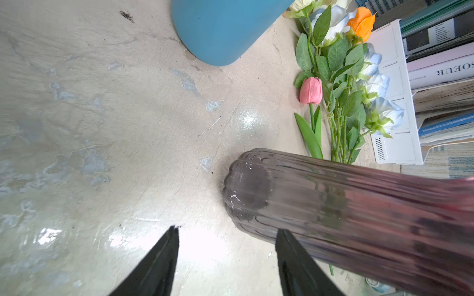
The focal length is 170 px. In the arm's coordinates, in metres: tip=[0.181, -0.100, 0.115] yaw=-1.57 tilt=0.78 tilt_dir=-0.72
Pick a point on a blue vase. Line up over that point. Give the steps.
Blue vase: pixel (219, 27)
Spot straight below the gripper: (177, 200)
Gap right in the picture ≈ 0.017 m
Gap up in the picture ≈ 0.155 m
Picture right, in the arm's axes = (cos(yaw), sin(yaw)) = (cos(-1.57), sin(-1.57)) = (0.001, -1.000)
Picture up, in the arm's axes = (-sin(yaw), cos(yaw)) = (1.000, 0.001)
Move = gap right × picture right + gap up × picture up = 0.017 × (0.001, -1.000) + 0.155 × (1.000, 0.001) = (0.155, -0.017) m
New position = tip + move = (0.181, -0.100) + (0.155, -0.017) = (0.336, -0.117) m
Length of the move = √(0.155² + (-0.017)²) = 0.156 m
Already lined up (within 0.02 m)? 0.156 ≥ 0.02, so no
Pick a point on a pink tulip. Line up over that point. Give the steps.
Pink tulip: pixel (311, 87)
Spot straight below the gripper: (177, 200)
Gap right in the picture ≈ 0.209 m
Gap up in the picture ≈ 0.153 m
Picture right, in the arm's axes = (cos(yaw), sin(yaw)) = (cos(-1.57), sin(-1.57)) = (0.001, -1.000)
Picture up, in the arm's axes = (-sin(yaw), cos(yaw)) = (1.000, 0.001)
Move = gap right × picture right + gap up × picture up = 0.209 × (0.001, -1.000) + 0.153 × (1.000, 0.001) = (0.153, -0.209) m
New position = tip + move = (0.181, -0.100) + (0.153, -0.209) = (0.334, -0.309) m
Length of the move = √(0.153² + (-0.209)²) = 0.259 m
Already lined up (within 0.02 m)? 0.259 ≥ 0.02, so no
